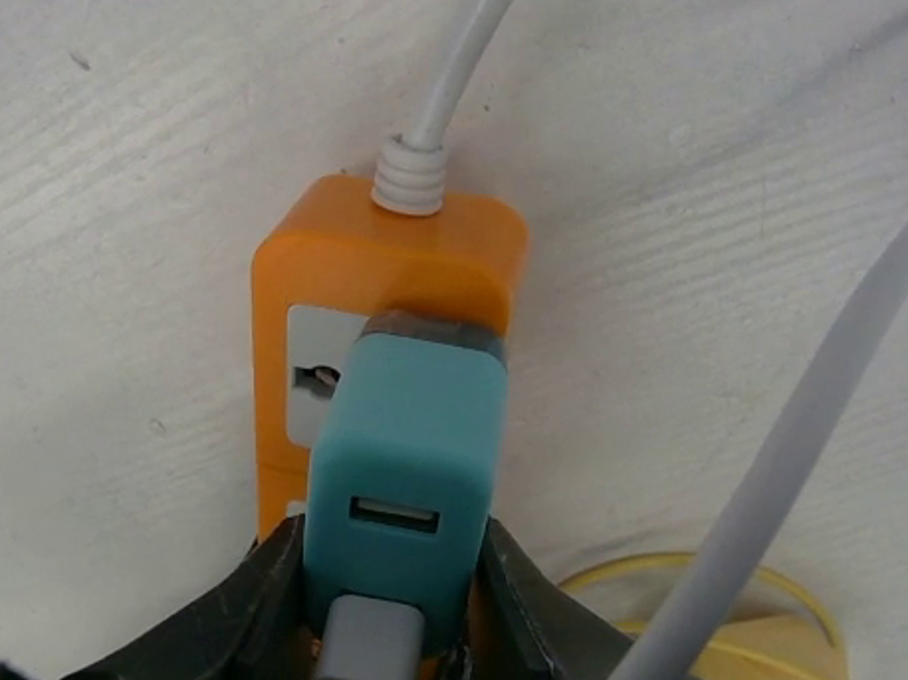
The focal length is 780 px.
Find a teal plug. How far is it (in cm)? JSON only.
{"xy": [403, 470], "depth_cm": 11.5}
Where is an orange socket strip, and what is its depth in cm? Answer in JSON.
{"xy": [345, 254], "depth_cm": 13.8}
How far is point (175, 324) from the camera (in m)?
0.204
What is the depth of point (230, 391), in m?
0.212
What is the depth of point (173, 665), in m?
0.081
